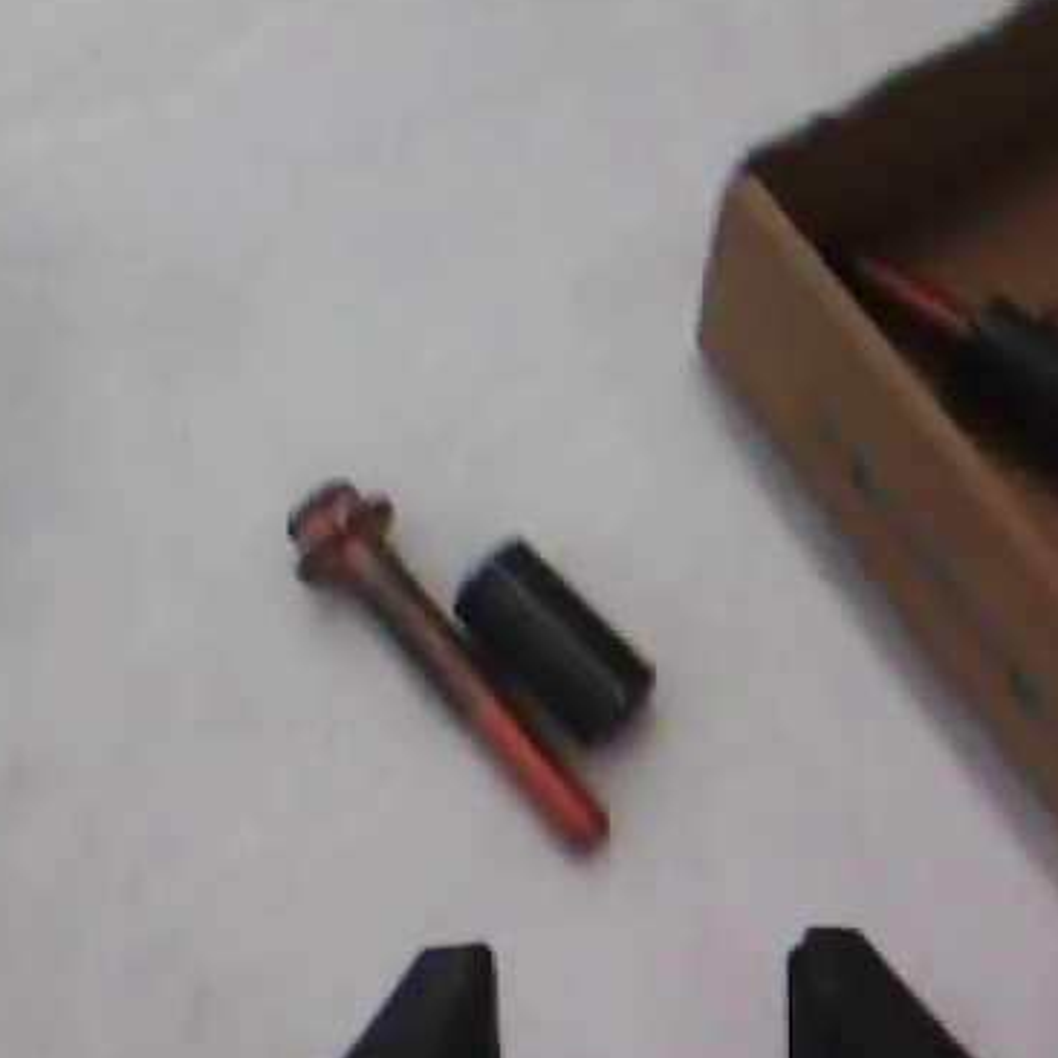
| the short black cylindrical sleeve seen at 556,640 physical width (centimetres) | 1.7 |
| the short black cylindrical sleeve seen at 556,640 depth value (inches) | 9.2 |
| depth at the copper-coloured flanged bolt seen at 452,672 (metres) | 0.238 |
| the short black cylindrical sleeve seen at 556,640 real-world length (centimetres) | 3.7 |
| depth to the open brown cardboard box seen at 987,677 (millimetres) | 238 |
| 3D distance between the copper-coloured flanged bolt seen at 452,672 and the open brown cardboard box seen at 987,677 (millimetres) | 89 |
